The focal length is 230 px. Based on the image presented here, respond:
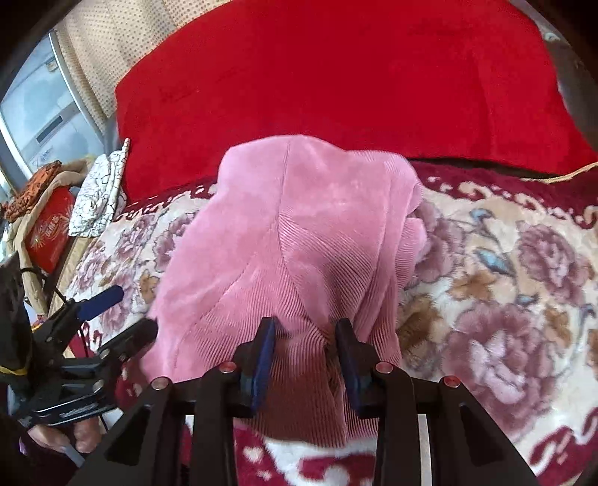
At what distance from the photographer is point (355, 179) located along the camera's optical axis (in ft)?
0.553

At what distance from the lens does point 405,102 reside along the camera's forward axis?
30.2 cm

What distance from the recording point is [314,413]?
8.8cm

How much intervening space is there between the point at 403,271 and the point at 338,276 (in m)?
0.071

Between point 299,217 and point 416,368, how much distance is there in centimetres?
14.7

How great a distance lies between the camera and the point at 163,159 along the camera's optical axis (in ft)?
1.640

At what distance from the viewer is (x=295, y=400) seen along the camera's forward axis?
3.62 inches

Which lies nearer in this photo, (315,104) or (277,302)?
(277,302)

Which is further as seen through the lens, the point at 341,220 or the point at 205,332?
the point at 341,220

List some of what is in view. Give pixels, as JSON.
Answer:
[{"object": "red box", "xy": [48, 228]}]

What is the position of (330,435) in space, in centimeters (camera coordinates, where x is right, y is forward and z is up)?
(1.3, 8.3, -8.0)

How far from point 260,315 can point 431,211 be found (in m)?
0.241

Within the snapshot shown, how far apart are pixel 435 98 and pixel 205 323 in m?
0.460

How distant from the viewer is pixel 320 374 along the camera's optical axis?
0.097m

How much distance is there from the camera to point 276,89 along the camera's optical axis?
369mm

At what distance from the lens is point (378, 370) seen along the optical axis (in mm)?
71

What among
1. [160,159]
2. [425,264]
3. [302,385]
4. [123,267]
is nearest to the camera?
[302,385]

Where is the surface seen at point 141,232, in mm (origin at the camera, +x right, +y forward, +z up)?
(-346, 401, 64)
